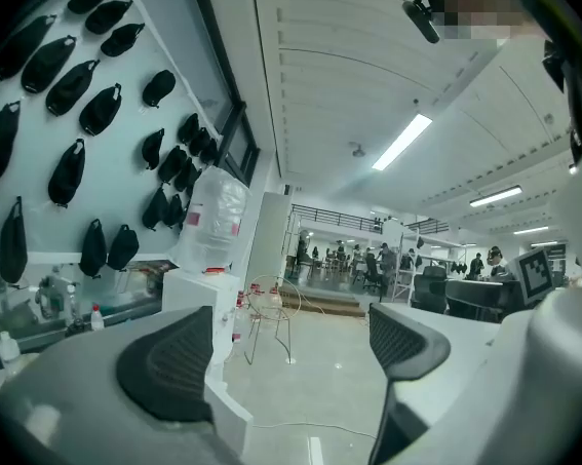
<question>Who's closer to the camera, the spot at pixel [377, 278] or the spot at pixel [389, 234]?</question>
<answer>spot at pixel [377, 278]</answer>
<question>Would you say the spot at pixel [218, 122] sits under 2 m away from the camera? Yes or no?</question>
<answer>yes</answer>
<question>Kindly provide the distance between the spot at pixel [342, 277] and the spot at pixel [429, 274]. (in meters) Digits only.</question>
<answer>3.16</answer>
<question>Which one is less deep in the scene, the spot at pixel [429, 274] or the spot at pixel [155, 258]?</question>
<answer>spot at pixel [155, 258]</answer>
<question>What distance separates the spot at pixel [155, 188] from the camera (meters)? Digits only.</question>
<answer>0.82</answer>
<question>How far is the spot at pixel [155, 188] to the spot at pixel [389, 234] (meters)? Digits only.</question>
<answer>5.51</answer>
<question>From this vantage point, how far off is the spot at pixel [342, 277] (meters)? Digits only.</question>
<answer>4.63</answer>
